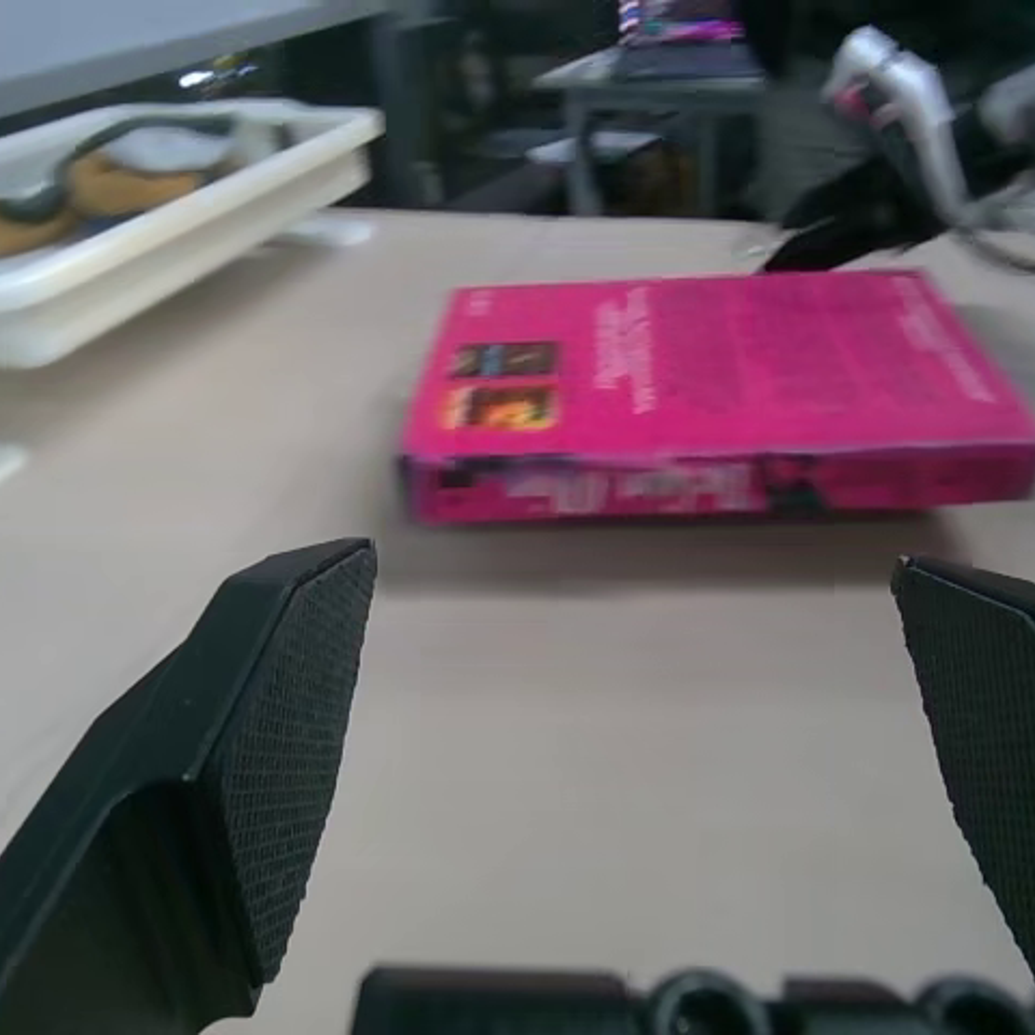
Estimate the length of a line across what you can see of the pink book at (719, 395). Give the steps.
Actual size ~ 22.3 cm
Endpoints: (410, 406), (1012, 386)
Size in pixels = sqrt((1012 - 410)**2 + (406 - 386)**2) = 602 px
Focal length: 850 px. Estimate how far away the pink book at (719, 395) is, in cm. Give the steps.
Depth = focal length * actual size / size in pixels = 850 * 22.3 / 602 = 31.5 cm
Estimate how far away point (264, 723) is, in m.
0.069
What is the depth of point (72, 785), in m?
0.060
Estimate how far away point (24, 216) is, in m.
0.539
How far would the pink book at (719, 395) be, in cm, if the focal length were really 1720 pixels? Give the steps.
Depth = focal length * actual size / size in pixels = 1720 * 22.3 / 602 = 63.7 cm
